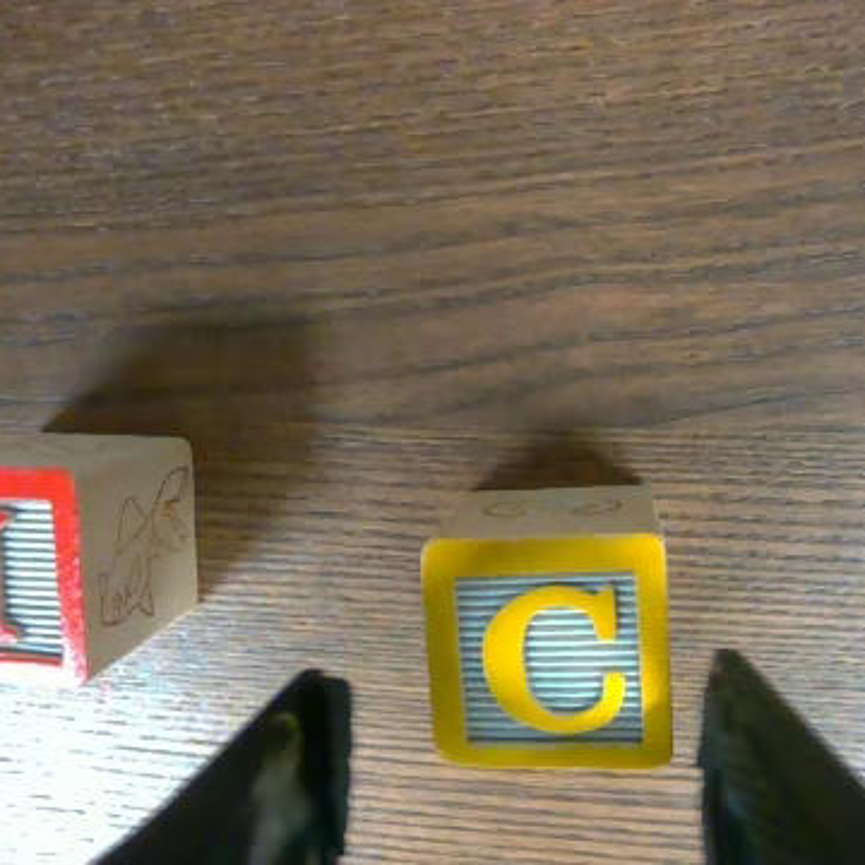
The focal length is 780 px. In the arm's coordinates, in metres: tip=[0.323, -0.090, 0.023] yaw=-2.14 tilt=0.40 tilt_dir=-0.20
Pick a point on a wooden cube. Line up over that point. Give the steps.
Wooden cube: at (42, 561)
Spot straight below the gripper: (491, 705)
Error right in the picture ≈ -0.061 m
Error up in the picture ≈ 0.016 m
Picture right, in the arm's axes = (cos(yaw), sin(yaw)) = (cos(-2.14), sin(-2.14)) = (-0.539, -0.842)
Picture up, in the arm's axes = (-sin(yaw), cos(yaw)) = (0.842, -0.539)
Move = error right * picture right + error up * picture up = -0.061 * (-0.539, -0.842) + 0.016 * (0.842, -0.539) = (0.046, 0.043) m
Goal = tip + move = (0.323, -0.090) + (0.046, 0.043) = (0.369, -0.047) m
Length of the move = sqrt(0.046^2 + 0.043^2) = 0.063 m
Already lined up (within 0.02 m)? 0.063 >= 0.02, so no
